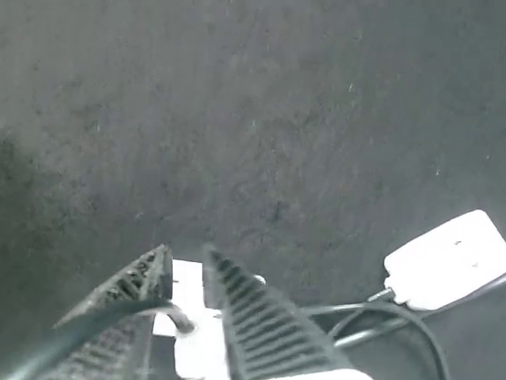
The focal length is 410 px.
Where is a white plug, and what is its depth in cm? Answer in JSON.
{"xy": [440, 267], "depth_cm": 18.3}
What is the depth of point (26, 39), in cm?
20.6
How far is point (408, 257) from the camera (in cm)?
18.7
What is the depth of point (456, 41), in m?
0.241
